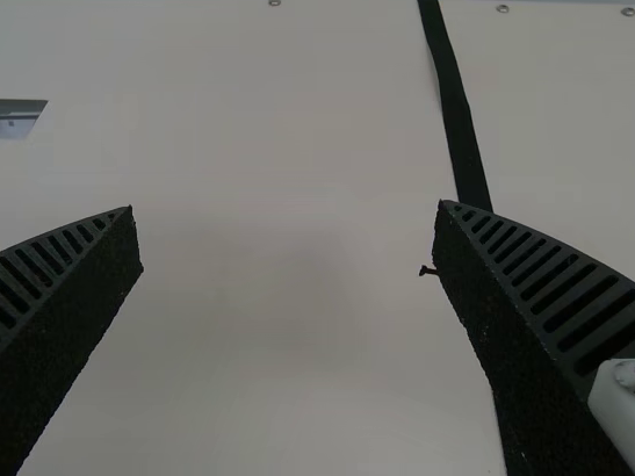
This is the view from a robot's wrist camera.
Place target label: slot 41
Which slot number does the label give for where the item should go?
Slot 41

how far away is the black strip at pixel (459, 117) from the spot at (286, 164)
About 16.1 cm

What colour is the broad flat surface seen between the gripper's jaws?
It is a pale off-white.

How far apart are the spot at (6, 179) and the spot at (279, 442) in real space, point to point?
About 29.4 cm

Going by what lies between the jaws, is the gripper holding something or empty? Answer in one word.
Empty

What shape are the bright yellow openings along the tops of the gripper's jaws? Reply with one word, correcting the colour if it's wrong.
Black

